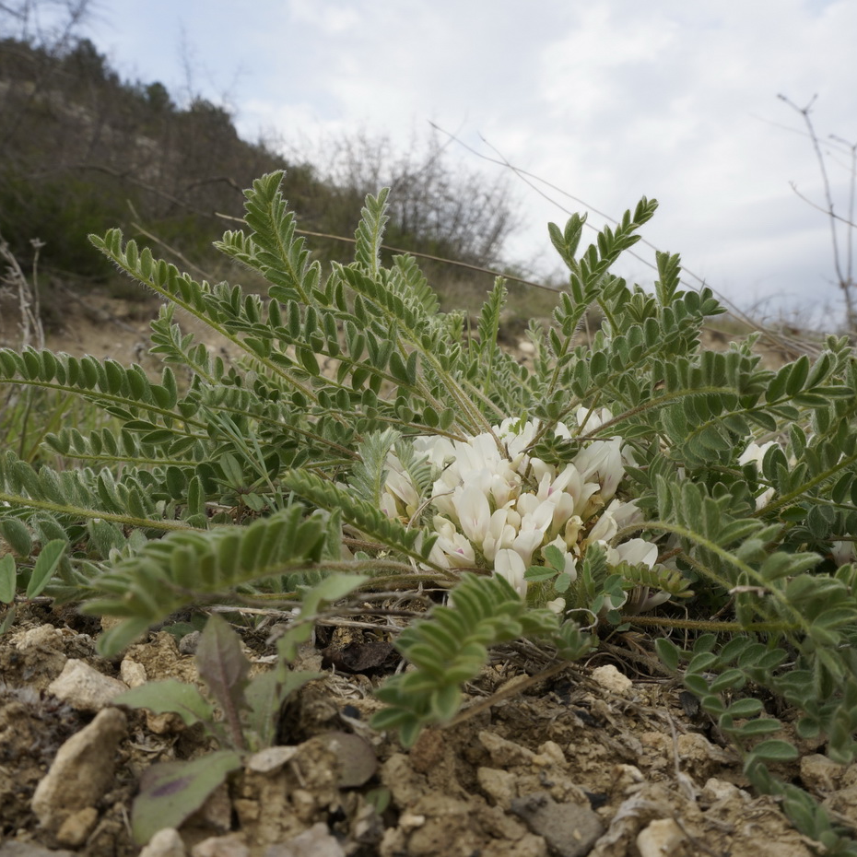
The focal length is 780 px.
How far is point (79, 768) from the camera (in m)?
0.15
